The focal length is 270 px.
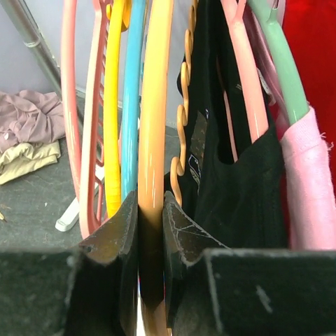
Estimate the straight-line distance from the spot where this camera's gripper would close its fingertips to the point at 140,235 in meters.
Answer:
0.040

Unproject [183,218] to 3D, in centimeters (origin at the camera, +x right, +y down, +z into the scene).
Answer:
(0.6, 1.9, 10.3)

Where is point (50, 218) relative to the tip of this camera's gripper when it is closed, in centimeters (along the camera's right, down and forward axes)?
(-27.2, 10.3, 48.9)

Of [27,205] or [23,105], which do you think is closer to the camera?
[27,205]

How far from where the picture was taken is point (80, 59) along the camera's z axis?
72.1 centimetres

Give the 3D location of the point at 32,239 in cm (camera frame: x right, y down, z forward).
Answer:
(-31.5, 16.7, 61.5)

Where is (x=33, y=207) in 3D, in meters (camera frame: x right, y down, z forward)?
(-0.333, 0.098, 0.655)

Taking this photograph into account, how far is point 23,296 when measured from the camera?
0.030 m

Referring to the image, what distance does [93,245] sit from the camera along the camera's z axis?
7.6cm

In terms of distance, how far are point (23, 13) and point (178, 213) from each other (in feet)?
1.192

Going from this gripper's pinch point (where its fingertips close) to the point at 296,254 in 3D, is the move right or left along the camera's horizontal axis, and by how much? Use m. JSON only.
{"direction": "right", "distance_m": 0.025}

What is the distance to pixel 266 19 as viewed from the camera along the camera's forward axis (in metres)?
0.181

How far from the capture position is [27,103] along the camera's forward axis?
73.1cm

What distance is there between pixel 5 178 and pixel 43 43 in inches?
16.97

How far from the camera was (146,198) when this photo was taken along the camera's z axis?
0.116 meters

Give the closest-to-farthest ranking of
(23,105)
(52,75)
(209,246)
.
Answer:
(209,246) < (52,75) < (23,105)

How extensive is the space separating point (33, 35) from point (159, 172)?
1.141 feet

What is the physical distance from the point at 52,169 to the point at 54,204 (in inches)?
3.99

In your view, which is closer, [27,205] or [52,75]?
[52,75]

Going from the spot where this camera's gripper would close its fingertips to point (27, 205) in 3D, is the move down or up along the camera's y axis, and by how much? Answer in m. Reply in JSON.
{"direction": "down", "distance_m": 0.076}

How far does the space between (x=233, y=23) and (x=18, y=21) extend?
29.3cm

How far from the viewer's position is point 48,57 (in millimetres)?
390

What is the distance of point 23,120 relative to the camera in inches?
27.70

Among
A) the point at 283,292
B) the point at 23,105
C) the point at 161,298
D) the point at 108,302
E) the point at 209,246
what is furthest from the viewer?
the point at 23,105

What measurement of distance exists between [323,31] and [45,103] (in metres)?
0.732

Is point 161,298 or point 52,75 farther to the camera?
point 52,75

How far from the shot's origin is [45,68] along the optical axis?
1.317 feet
